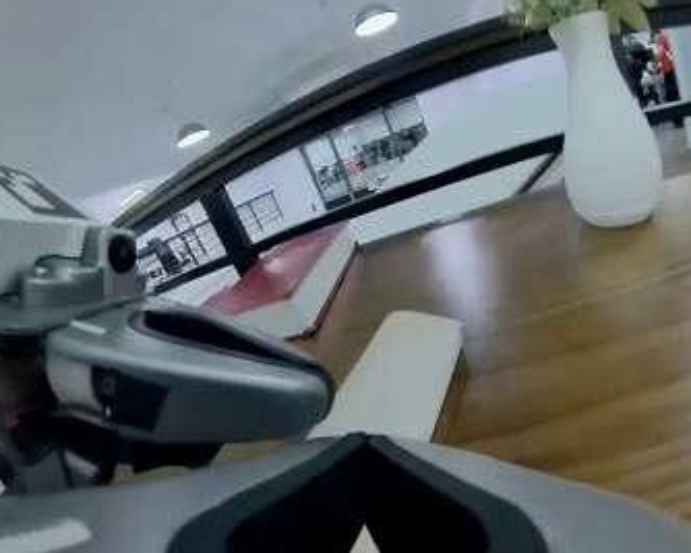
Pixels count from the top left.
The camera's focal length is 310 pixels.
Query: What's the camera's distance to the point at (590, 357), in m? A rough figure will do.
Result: Its depth is about 0.15m.
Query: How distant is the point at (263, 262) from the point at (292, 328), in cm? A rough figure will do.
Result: Around 22cm.
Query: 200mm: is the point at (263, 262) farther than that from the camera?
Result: yes
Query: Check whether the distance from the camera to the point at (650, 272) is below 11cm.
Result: no
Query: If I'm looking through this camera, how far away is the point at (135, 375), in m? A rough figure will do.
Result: I'd say 0.08m.
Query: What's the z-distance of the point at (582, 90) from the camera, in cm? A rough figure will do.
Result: About 22cm from the camera.
